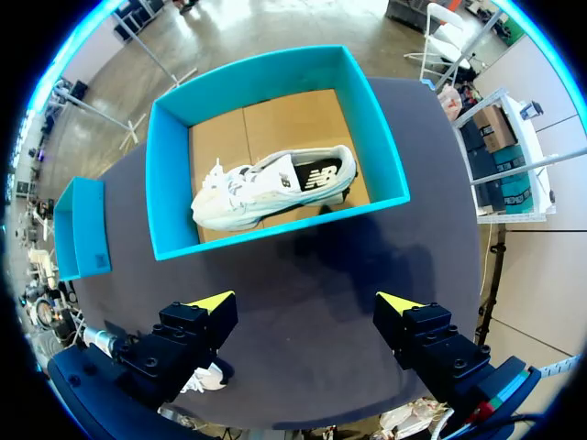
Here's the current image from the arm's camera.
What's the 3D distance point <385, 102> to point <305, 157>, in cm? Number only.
27.7
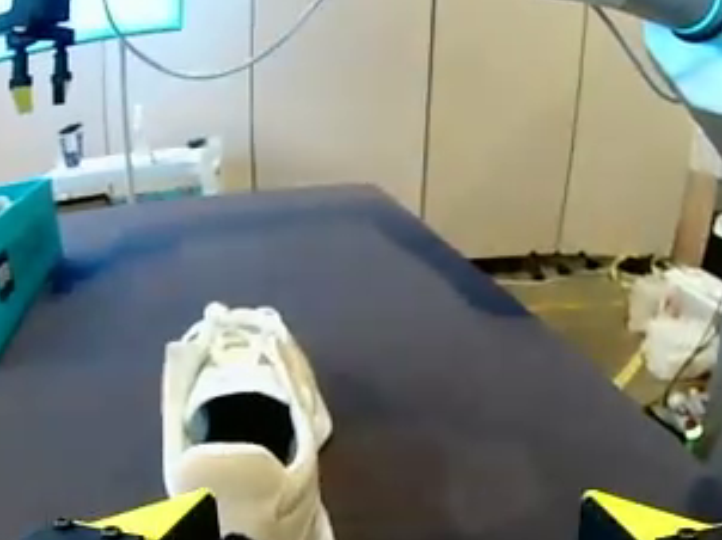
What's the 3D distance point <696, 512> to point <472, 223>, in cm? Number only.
230.8
